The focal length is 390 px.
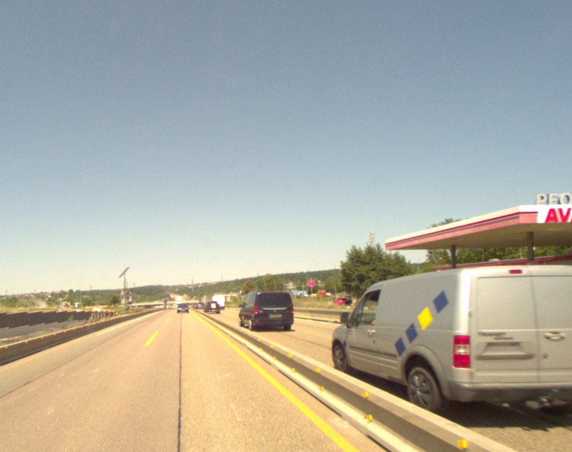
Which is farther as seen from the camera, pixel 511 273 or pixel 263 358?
pixel 511 273

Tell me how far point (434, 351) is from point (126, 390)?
5023 mm

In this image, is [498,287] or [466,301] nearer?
[498,287]

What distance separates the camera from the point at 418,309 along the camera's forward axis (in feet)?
18.2

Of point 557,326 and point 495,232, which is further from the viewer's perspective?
point 495,232

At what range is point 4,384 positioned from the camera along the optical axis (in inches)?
275

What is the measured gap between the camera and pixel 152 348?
12393 mm

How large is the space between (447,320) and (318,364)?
5353mm

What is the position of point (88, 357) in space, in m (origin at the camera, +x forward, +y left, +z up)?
(10.57, 5.99, -3.89)

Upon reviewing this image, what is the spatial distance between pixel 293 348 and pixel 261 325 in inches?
177

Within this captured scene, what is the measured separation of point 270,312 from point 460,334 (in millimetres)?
12681

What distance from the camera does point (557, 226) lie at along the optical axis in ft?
77.1

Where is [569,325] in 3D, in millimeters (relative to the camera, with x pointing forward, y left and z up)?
(4006, -2310, -906)

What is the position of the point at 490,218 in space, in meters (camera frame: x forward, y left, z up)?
(23.66, -9.66, 0.05)

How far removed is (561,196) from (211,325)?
18.2m

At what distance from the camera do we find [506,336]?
4170mm

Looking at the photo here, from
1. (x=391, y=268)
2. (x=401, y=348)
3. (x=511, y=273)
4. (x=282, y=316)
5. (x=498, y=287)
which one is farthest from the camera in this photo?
(x=391, y=268)

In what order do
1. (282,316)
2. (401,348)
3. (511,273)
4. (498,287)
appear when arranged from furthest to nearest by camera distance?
(511,273)
(282,316)
(401,348)
(498,287)

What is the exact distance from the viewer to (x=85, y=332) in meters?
18.3

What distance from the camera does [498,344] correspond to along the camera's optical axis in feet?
13.9

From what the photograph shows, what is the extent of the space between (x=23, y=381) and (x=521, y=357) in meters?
8.62

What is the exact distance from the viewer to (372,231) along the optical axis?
6999 centimetres

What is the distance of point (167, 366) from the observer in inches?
354
